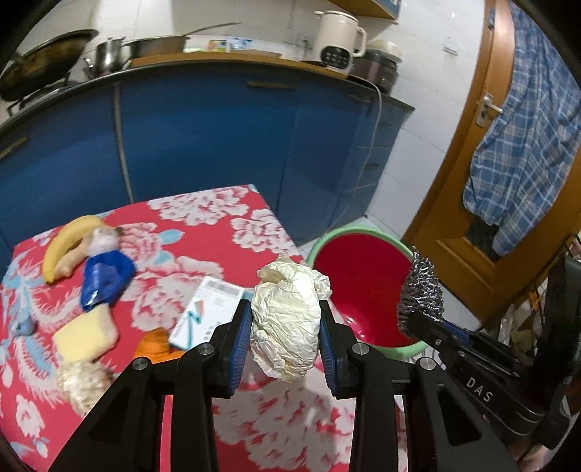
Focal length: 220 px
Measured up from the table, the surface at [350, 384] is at 14.9 cm.
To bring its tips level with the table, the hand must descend 10.8 cm.
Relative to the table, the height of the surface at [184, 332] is 2.0 cm.
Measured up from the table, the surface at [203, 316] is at 1.9 cm.
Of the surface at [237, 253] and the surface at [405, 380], the surface at [237, 253] is lower.
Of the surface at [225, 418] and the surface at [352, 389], the surface at [225, 418] is lower.
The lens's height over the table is 22.3 cm.
